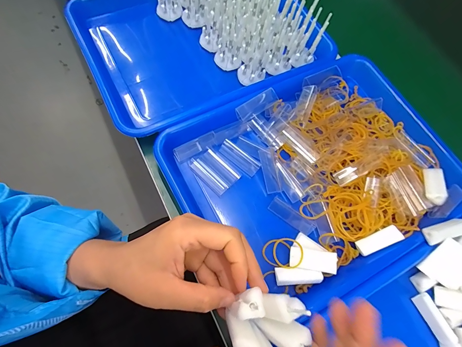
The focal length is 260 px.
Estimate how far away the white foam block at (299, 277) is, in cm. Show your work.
Endpoints: (275, 276), (323, 276)
Actual span ≈ 5.0 cm
Span in pixels = 323 − 275 = 48 px
Distance = focal length × actual span ÷ span in pixels = 260 × 5.0 ÷ 48 = 27.1 cm
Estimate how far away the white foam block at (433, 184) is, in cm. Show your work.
Endpoints: (433, 168), (437, 206)
Actual span ≈ 4.3 cm
Span in pixels = √((437 − 433)² + (206 − 168)²) = 38 px
Distance = focal length × actual span ÷ span in pixels = 260 × 4.3 ÷ 38 = 29.4 cm
